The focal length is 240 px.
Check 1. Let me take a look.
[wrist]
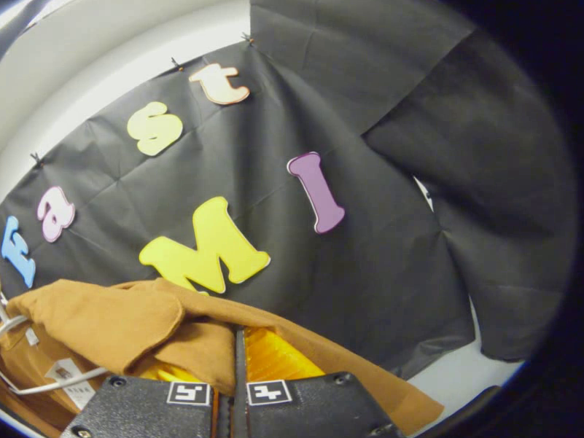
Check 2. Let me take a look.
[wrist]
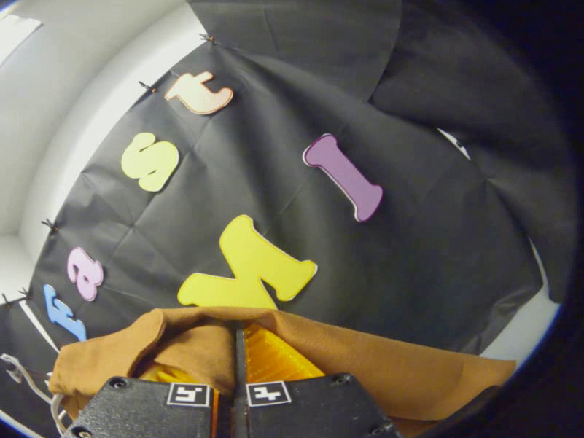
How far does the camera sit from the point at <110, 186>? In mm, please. By my estimate, the point at <110, 186> is 687 millimetres from the camera.
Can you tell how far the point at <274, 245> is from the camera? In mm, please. From the lens, the point at <274, 245> is about 637 millimetres away.
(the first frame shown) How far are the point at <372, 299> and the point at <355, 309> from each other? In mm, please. The point at <355, 309> lies at a distance from the point at <372, 299> of about 76 millimetres.
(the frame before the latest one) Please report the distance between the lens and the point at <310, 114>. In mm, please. The estimated depth of the point at <310, 114> from the camera is 875 millimetres.
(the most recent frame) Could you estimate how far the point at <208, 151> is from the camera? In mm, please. The distance between the lens and the point at <208, 151> is 710 millimetres.
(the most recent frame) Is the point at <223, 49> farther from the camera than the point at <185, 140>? yes
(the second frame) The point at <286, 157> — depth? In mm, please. Relative to the camera, the point at <286, 157> sits at a depth of 681 millimetres.
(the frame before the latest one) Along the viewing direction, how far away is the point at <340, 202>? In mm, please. Measured from the camera, the point at <340, 202> is 813 millimetres away.
